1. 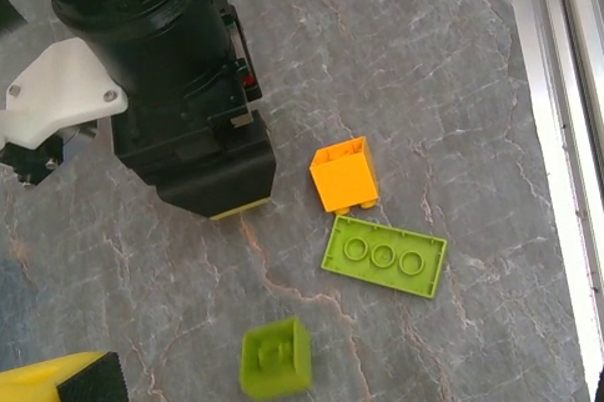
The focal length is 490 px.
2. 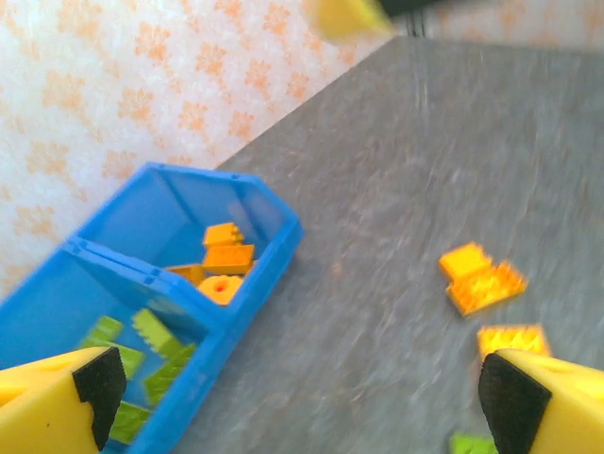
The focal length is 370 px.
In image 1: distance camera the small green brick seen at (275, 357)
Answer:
about 25.4cm
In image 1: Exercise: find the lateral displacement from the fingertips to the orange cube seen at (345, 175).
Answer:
0.9cm to the left
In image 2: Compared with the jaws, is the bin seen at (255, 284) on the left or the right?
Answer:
left
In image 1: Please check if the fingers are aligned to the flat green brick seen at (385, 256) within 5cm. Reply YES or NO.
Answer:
NO
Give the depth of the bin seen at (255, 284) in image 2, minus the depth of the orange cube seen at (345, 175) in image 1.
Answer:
12.0cm
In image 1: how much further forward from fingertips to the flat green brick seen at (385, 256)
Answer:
about 15.9cm
